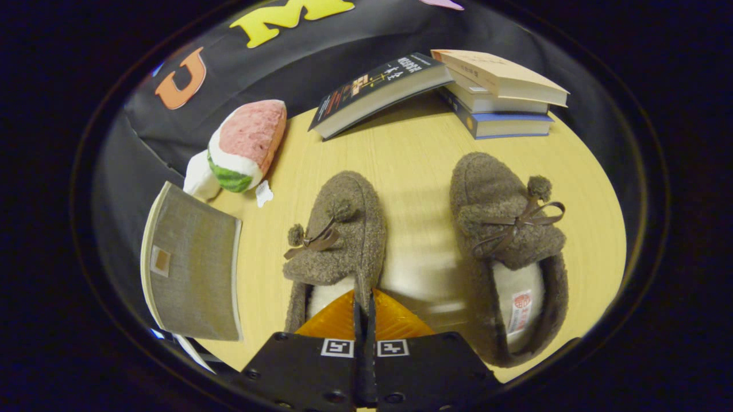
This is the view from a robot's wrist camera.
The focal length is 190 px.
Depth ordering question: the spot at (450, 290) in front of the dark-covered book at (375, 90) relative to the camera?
yes
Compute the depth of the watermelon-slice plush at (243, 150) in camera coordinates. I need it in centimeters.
Around 25.6 cm.
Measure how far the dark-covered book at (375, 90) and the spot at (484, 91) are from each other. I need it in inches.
The distance is about 6.2 in.
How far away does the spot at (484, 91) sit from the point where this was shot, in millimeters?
152 mm, roughly.
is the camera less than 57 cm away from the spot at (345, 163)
yes
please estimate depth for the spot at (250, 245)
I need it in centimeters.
Maybe 25.0 cm.
